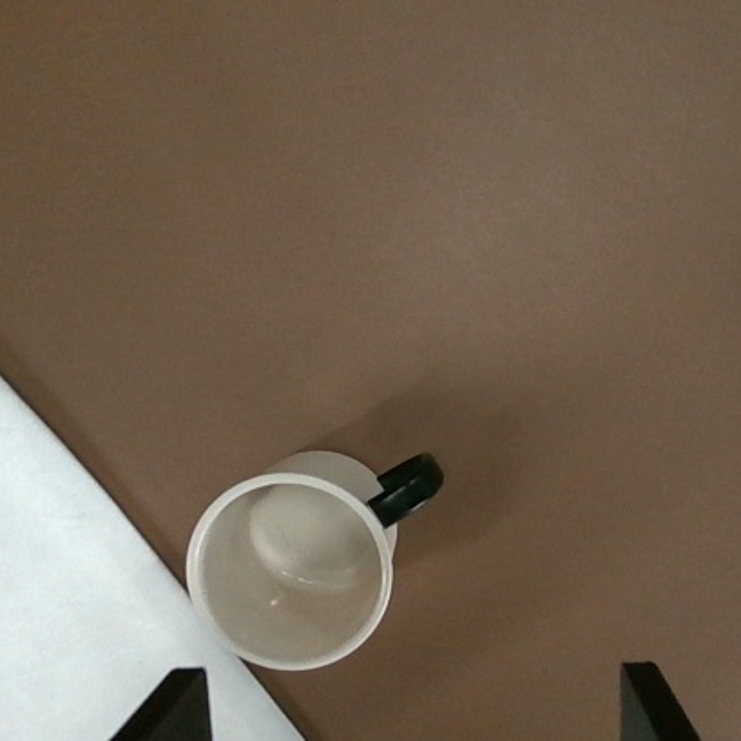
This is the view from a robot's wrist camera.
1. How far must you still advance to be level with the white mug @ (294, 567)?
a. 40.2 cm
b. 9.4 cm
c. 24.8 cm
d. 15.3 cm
c.
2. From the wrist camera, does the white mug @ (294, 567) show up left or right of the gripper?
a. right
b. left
b.
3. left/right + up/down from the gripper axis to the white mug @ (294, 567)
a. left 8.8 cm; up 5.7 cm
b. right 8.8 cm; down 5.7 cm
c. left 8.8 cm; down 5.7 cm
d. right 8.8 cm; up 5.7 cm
c.
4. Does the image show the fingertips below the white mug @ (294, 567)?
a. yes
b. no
a.
